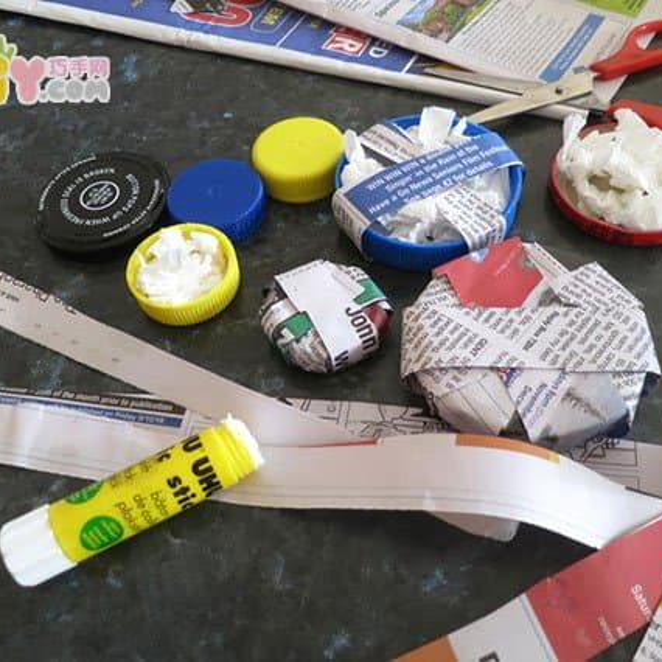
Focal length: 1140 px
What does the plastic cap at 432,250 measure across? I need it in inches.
Approximately 2.5 inches.
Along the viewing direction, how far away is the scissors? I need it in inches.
Approximately 18.0 inches.
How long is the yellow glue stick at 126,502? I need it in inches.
Approximately 3.4 inches.
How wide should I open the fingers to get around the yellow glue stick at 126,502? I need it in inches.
Approximately 0.8 inches.
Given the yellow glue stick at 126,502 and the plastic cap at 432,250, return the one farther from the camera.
The plastic cap.
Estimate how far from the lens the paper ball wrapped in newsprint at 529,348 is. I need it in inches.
Approximately 14.6 inches.
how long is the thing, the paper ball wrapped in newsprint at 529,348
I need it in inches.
Approximately 3.3 inches.
